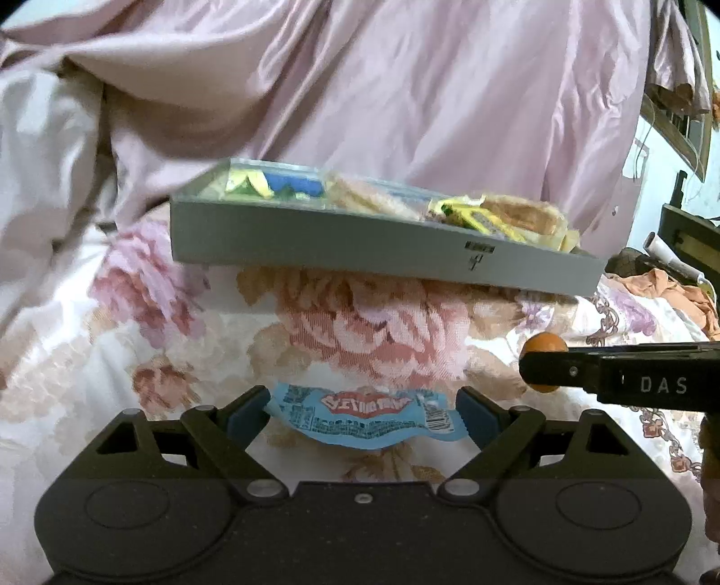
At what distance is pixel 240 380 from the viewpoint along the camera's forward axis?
0.187 metres

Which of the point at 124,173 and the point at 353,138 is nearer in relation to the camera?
the point at 124,173

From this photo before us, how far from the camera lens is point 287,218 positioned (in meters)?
0.159

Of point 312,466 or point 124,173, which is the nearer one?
point 312,466

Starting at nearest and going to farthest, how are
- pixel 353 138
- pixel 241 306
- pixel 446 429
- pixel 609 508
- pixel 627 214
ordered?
pixel 609 508 < pixel 446 429 < pixel 241 306 < pixel 353 138 < pixel 627 214

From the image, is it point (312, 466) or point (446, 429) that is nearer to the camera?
point (446, 429)

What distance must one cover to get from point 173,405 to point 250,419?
0.235 feet

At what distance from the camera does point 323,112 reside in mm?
449

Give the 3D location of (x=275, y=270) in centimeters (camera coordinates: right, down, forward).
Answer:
(-5.9, -2.7, 22.1)

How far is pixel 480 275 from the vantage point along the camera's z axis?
0.212 m

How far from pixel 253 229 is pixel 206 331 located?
0.277 feet

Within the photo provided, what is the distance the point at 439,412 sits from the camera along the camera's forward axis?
0.134m

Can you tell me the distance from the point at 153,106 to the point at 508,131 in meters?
0.553

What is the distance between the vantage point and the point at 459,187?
1.786ft

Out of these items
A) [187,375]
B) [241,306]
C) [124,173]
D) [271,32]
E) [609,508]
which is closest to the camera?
[609,508]

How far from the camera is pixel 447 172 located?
0.517m

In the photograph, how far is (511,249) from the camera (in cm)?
20.5

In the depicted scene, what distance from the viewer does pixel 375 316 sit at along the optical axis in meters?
0.236

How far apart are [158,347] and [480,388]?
22.0cm

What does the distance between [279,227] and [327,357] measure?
94 millimetres

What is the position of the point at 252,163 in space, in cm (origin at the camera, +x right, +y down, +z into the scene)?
(-13.1, -17.3, 35.3)

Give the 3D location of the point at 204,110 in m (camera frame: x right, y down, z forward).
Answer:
(-0.166, -0.208, 0.276)

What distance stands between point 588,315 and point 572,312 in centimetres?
2.6
